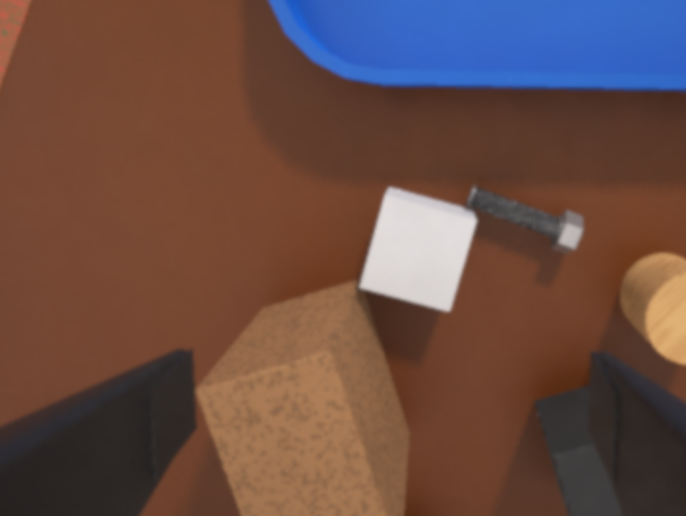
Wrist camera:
Q1. What's the straight distance from the block at x=418, y=250 over to the box at x=312, y=428? Use cm. Number only.
A1. 7.9

Q2. How much distance separates the camera from the box at x=312, y=428? Use cm. Number only.
A2. 20.6

Q3. Please determine how far apart the spot at pixel x=460, y=198 and the cylinder at x=679, y=308 are. Use cm. Number only.
A3. 10.0

Q4. What's the depth of the cylinder at x=679, y=308 in this frame? Use cm. Number only.
A4. 22.6

Q5. what depth is the spot at pixel x=460, y=198 at
Use cm. Number only.
A5. 26.0

Q6. Which is further off, the spot at pixel x=323, y=507 or the bolt at x=532, y=219?
A6. bolt at x=532, y=219

Q7. Please tell me the depth of the block at x=418, y=250 as seen from the camera. Use cm. Number only.
A7. 24.5

Q8. At what distance from the camera does the spot at pixel x=95, y=213 appear? Use cm. Number only.
A8. 28.6

